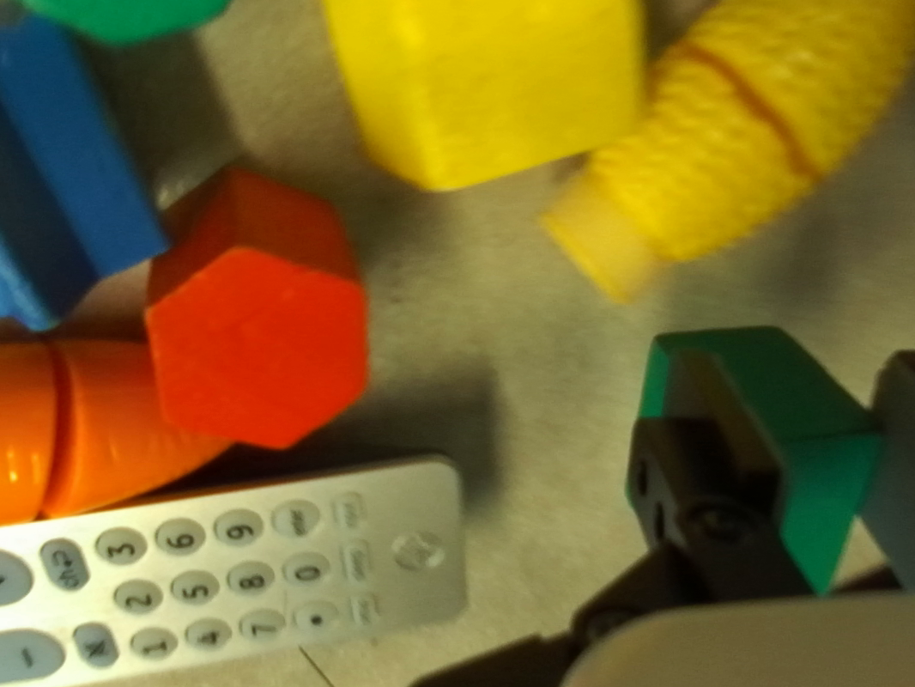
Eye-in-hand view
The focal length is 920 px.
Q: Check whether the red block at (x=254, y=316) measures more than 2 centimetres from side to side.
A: Yes
